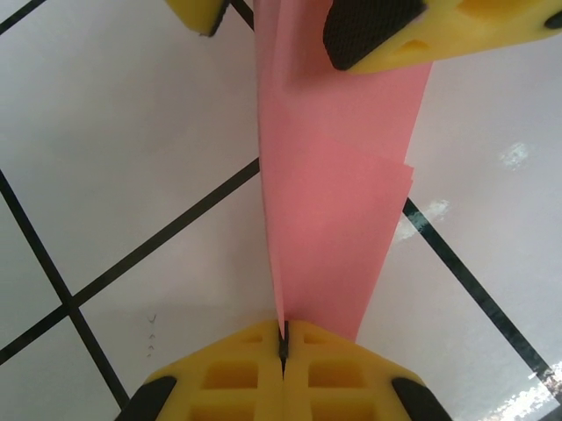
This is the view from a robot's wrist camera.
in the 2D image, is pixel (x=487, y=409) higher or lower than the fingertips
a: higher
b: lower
b
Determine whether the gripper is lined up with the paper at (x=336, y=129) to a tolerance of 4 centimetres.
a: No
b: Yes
a
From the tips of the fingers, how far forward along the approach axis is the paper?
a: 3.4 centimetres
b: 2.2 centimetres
a
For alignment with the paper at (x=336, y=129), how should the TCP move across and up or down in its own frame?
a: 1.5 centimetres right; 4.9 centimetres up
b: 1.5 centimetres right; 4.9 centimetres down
a
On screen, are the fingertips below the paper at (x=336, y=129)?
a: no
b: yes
b
